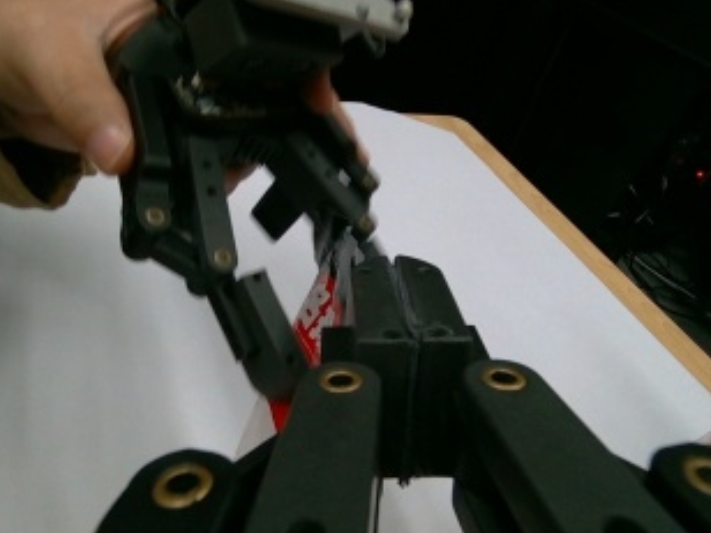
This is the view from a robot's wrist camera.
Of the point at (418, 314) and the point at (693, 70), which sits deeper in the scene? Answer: The point at (693, 70).
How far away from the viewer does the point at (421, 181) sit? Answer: 53.7 centimeters.
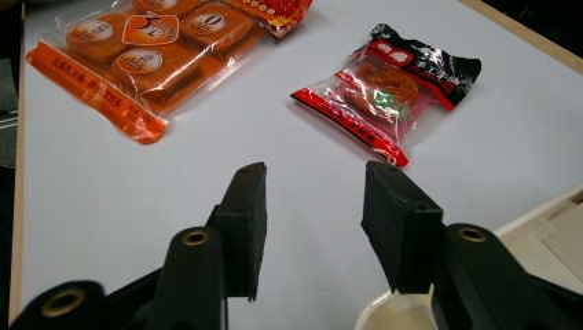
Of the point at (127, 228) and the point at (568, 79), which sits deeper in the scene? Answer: The point at (568, 79).
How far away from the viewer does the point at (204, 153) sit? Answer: 22.9 centimeters.
